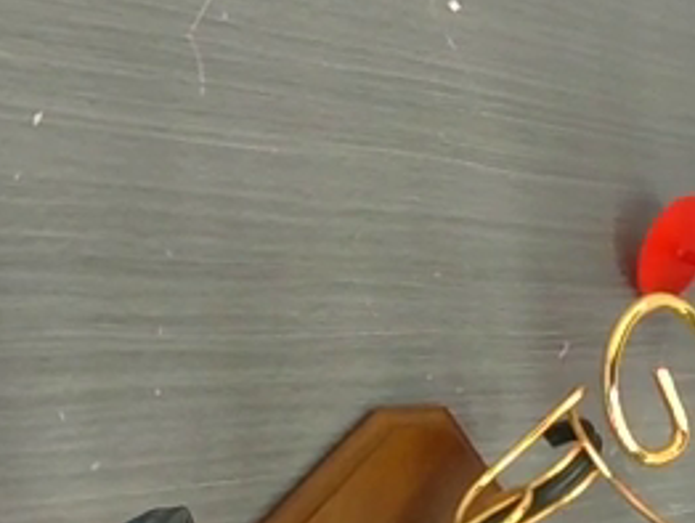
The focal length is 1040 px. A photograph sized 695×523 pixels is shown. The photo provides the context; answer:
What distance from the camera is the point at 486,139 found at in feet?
2.032

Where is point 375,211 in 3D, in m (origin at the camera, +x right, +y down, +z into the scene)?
(0.016, -0.025, 0.560)

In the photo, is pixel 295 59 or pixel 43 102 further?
pixel 295 59

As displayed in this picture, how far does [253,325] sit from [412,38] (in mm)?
199

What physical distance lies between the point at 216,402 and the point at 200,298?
1.88 inches

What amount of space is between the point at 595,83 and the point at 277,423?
333mm

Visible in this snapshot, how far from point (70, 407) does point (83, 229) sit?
0.077 meters

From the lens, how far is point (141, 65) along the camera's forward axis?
1.651ft

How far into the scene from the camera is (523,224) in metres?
0.622

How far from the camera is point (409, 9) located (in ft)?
1.984

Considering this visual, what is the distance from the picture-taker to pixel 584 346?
2.063 feet

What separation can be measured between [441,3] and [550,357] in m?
0.213

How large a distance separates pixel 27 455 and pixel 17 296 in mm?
65

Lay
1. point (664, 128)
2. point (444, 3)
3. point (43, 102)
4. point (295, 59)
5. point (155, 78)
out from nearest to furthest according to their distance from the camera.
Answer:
point (43, 102)
point (155, 78)
point (295, 59)
point (444, 3)
point (664, 128)

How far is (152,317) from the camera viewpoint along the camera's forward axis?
47.7cm

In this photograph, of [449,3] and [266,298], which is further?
[449,3]

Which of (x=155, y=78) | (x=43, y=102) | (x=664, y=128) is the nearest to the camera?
(x=43, y=102)

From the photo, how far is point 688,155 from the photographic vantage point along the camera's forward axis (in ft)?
2.398

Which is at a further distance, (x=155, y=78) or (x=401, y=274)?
(x=401, y=274)

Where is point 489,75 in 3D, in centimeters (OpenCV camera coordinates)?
(8.5, -10.9, 63.0)

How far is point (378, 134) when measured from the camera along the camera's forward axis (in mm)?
572

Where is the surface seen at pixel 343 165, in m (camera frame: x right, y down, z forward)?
(-0.001, -0.048, 0.555)

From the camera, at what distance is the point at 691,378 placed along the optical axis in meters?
0.683
